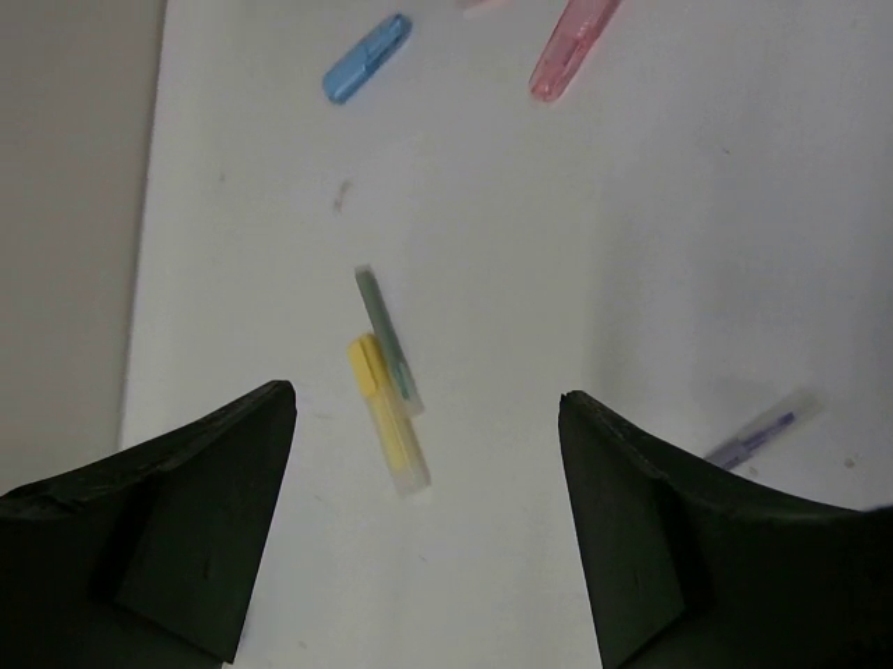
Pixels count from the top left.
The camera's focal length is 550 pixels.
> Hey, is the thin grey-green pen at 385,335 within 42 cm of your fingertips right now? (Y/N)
Y.
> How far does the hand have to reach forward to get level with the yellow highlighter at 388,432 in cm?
About 10.8 cm.
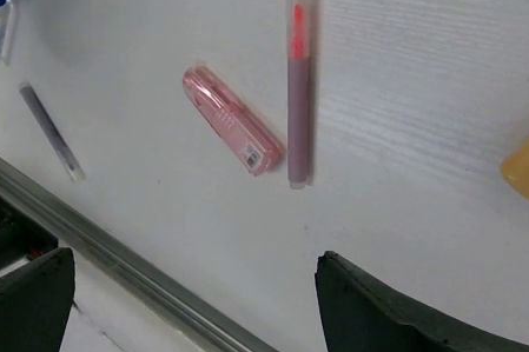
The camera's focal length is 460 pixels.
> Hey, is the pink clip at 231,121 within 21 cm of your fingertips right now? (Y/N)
Y.
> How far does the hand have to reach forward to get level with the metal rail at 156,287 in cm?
About 16.5 cm.
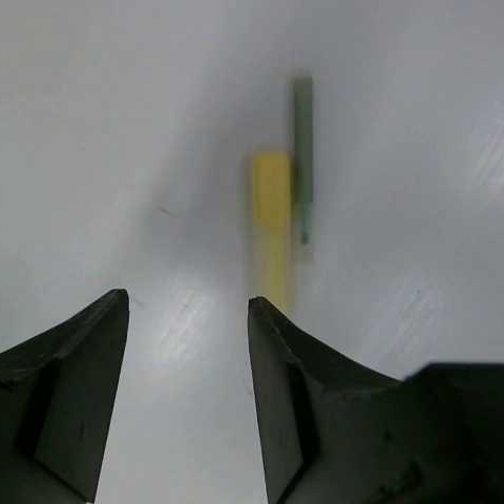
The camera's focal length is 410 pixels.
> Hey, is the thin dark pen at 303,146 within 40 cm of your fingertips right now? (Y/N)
Y.
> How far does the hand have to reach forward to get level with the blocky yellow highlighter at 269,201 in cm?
About 10.3 cm.
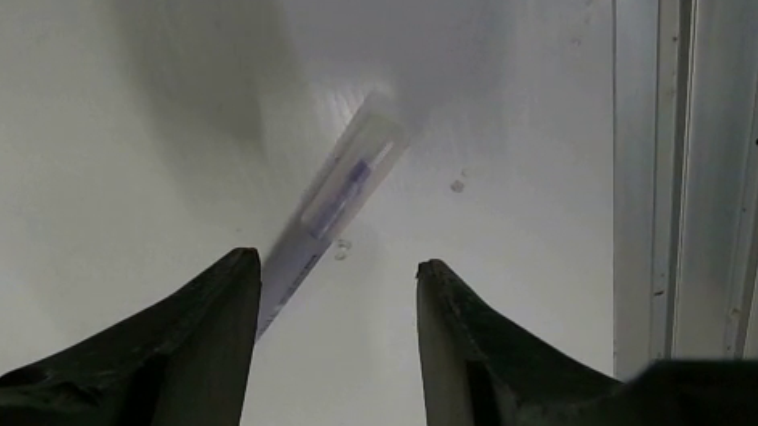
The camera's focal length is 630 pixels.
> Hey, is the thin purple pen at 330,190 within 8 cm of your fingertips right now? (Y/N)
Y.
